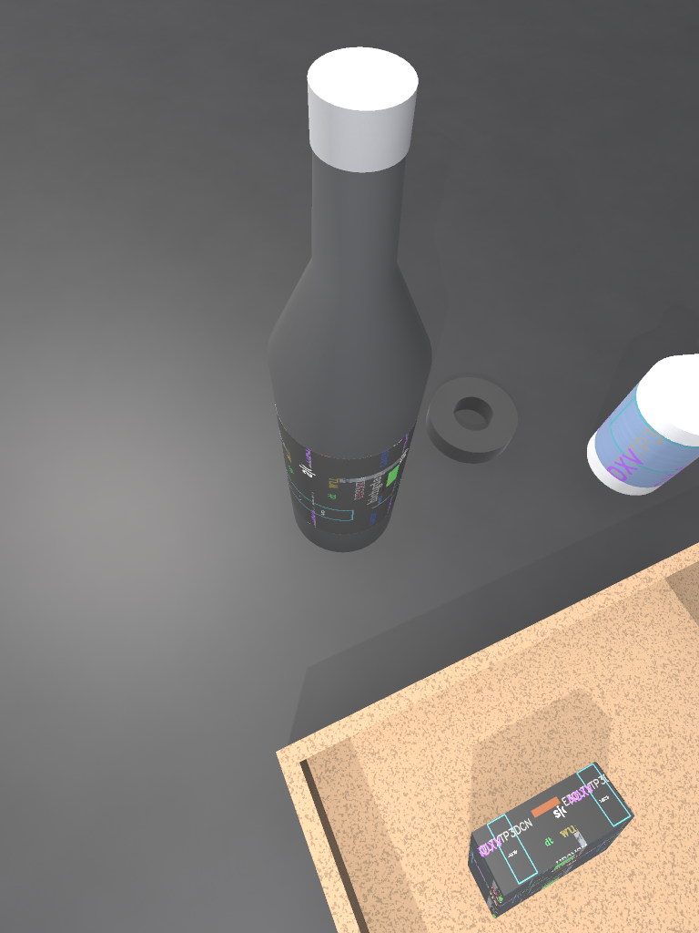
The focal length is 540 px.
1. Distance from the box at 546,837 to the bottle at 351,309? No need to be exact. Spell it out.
Twenty-six centimetres.
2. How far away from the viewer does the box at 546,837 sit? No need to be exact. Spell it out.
Twenty-six centimetres.
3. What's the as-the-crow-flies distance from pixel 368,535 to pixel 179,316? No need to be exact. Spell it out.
Twenty-eight centimetres.
